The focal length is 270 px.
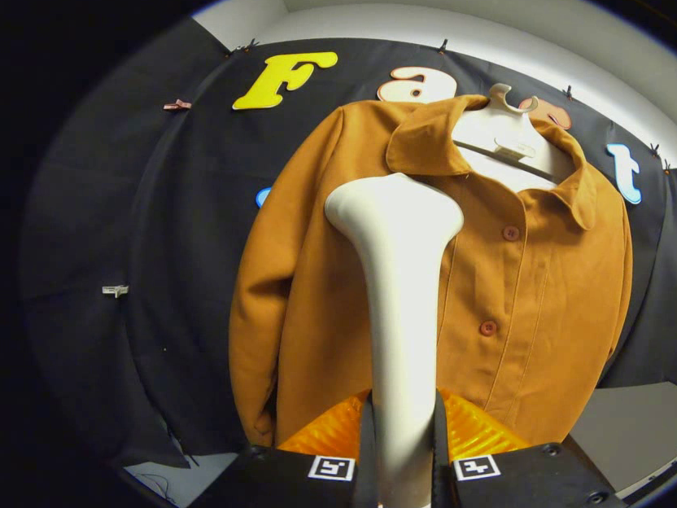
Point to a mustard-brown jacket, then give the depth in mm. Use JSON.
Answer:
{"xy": [531, 300], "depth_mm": 182}

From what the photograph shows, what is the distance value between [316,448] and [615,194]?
398 mm

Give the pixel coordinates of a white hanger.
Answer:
(503, 124)

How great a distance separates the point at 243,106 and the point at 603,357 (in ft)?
3.287

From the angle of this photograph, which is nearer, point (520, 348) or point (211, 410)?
point (520, 348)

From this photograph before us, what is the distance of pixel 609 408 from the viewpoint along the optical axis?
0.173 meters

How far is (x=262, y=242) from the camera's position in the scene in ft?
0.737

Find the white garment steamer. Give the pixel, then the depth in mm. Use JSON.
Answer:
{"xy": [401, 300], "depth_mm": 119}

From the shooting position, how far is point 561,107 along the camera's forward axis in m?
0.511

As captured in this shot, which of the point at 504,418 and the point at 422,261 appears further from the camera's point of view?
the point at 504,418

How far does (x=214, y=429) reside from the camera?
2.327 feet

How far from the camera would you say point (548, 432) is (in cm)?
15.2

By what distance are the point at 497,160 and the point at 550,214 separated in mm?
79

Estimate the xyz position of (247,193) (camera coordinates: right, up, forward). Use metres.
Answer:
(-0.238, 0.177, 0.641)

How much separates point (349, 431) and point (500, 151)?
0.927 ft

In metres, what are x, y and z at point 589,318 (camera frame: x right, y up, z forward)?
(0.240, -0.068, 0.165)

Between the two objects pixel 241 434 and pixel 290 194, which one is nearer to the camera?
pixel 290 194

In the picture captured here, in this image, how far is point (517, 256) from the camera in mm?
185

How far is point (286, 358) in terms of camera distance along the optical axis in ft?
0.674

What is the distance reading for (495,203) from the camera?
18.7cm
